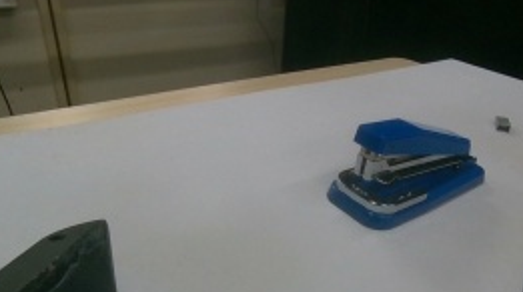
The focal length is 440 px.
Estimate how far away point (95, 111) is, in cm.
47.5
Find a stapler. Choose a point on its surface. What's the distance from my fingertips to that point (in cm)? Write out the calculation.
Where the fingertips would meet: at (311, 237), depth ≈ 11.4 cm
Stapler: at (413, 171), depth ≈ 30.9 cm
Forward = object depth − fingertip depth = 30.9 − 11.4 = 19.5 cm
Right of the fingertips ≈ 8.9 cm
Down from the fingertips ≈ -3.4 cm
Distance = √(forward² + right² + down²) = √(19.5² + 8.9² + (-3.4)²) = 21.7 cm
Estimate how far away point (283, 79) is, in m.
0.621
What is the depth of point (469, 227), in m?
0.301
